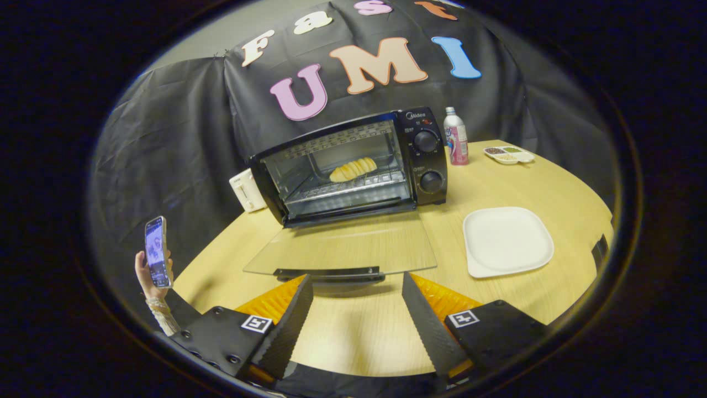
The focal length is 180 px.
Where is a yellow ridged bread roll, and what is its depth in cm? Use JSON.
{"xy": [354, 169], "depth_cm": 36.6}
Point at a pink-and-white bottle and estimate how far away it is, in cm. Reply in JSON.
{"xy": [455, 136], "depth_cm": 42.5}
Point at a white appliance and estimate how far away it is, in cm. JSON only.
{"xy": [248, 190], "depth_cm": 54.7}
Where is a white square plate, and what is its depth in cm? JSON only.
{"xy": [506, 240], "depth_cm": 18.8}
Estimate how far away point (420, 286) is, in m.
0.112
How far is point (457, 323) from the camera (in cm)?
5.7
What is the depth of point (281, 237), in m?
0.367
